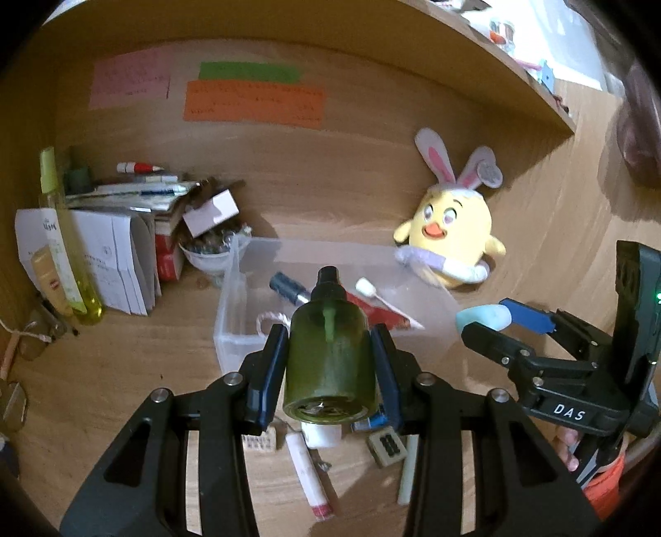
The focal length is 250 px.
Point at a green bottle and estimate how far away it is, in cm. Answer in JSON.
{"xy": [331, 383], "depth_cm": 8.7}
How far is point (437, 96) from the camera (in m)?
0.344
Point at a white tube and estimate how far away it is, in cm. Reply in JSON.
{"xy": [299, 454], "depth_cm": 16.3}
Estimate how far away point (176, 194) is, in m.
0.236
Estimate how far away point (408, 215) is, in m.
0.481
